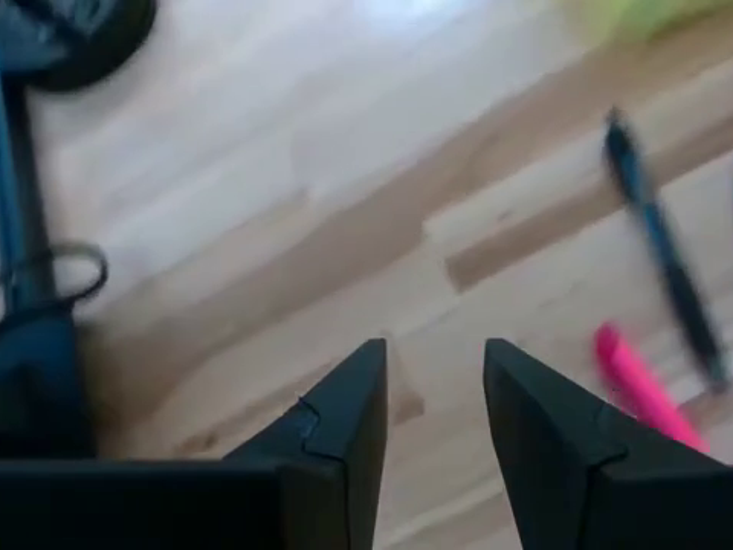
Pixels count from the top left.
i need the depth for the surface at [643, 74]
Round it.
0.25 metres

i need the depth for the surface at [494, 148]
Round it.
0.26 metres

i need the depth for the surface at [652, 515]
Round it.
0.05 metres

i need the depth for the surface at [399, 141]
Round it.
0.28 metres

